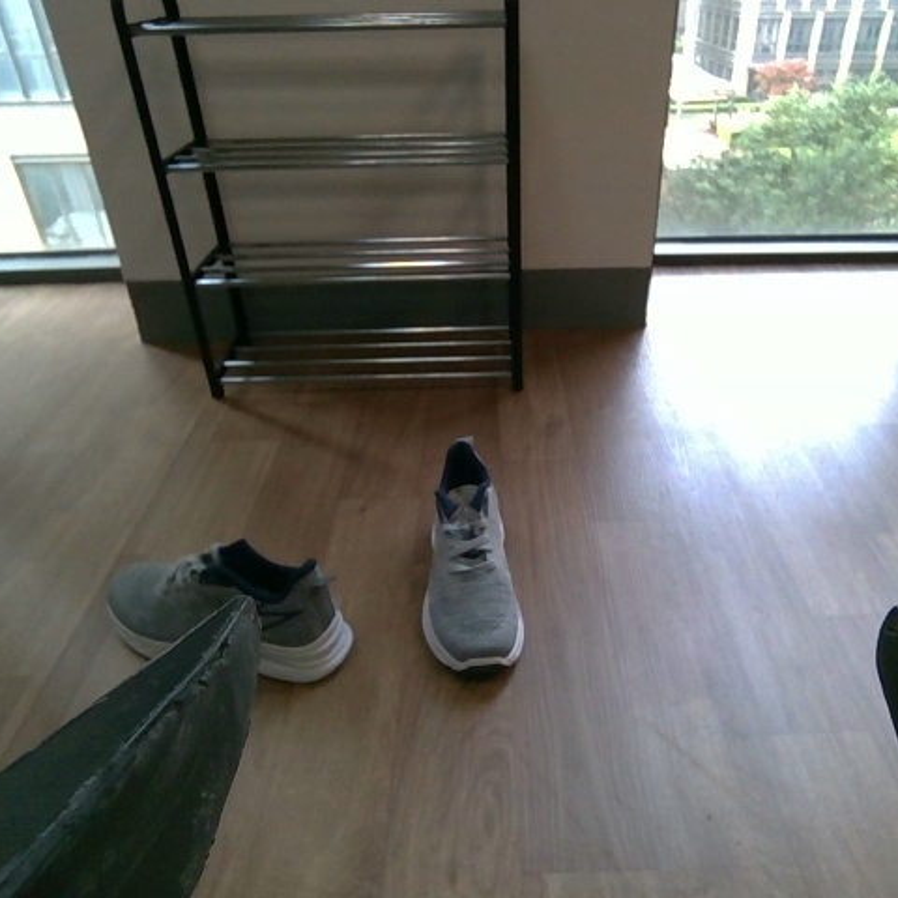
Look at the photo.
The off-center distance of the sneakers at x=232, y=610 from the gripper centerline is 4 cm to the left.
